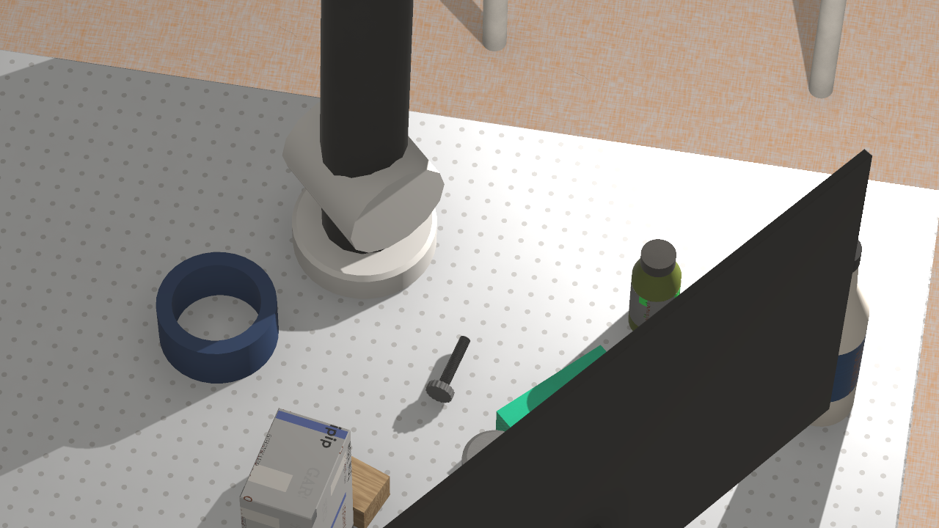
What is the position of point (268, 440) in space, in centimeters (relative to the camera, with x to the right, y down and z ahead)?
(-15.9, 14.0, 306.4)

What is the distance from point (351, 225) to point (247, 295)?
14.2cm

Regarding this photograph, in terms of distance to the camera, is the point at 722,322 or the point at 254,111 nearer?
the point at 722,322

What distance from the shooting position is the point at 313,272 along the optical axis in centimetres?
334.2

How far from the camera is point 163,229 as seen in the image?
3.387 m

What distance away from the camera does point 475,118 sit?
4.423 m

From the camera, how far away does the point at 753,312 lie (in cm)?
285.5

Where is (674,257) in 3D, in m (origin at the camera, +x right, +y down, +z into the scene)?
(0.172, -0.006, 3.252)

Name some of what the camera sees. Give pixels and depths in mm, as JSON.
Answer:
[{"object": "bolt", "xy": [442, 385], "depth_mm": 3276}]

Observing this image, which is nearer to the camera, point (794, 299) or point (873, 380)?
point (794, 299)

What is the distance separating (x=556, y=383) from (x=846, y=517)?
0.880 ft

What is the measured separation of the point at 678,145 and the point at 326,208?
47.09 inches

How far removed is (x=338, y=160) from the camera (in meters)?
3.228

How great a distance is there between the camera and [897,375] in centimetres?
331.3

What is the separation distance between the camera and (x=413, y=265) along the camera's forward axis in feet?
10.931

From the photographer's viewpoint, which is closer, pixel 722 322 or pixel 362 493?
pixel 722 322

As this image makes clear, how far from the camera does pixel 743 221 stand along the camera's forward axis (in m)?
3.397

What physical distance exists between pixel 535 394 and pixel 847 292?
1.260 ft
